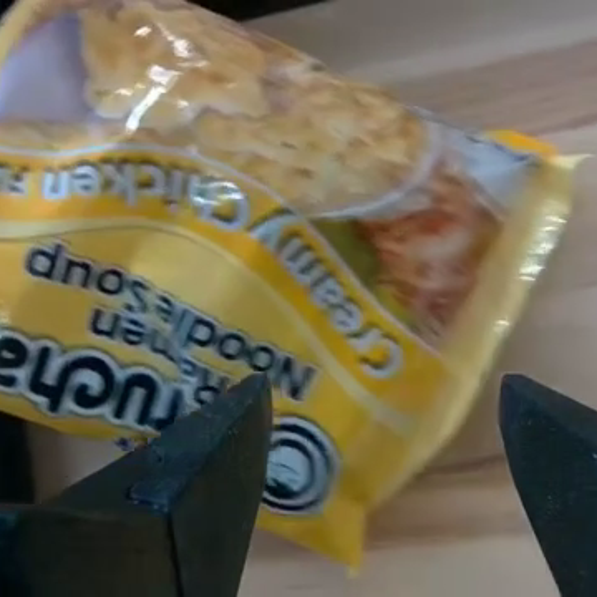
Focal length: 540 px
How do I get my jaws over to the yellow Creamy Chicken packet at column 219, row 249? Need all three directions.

35mm left, 27mm up, 16mm forward.

